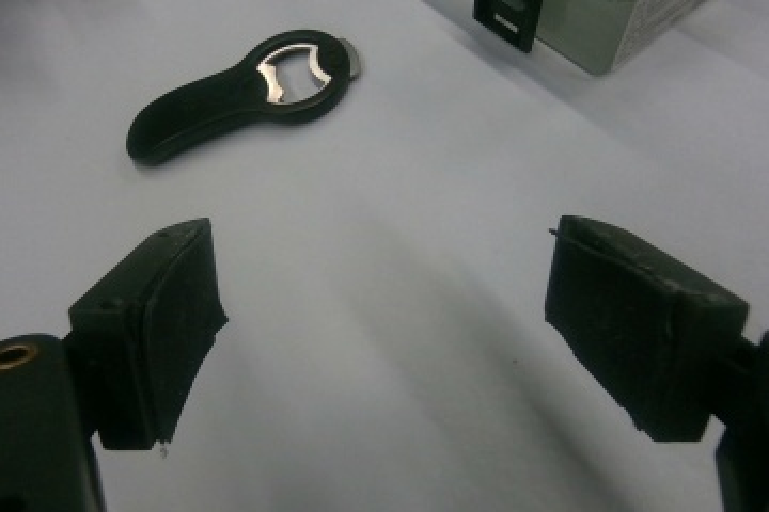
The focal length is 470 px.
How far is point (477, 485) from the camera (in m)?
0.115
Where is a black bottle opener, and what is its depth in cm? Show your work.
Pixel: (236, 99)
Endpoints: (133, 123), (357, 59)
Apparent size = sqrt((357 - 133)**2 + (123 - 59)**2) = 233 px
True size ~ 9.4 cm
Distance = focal length * true size / apparent size = 470 * 9.4 / 233 = 19.0 cm
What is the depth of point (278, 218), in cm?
16.4
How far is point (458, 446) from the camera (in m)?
0.120
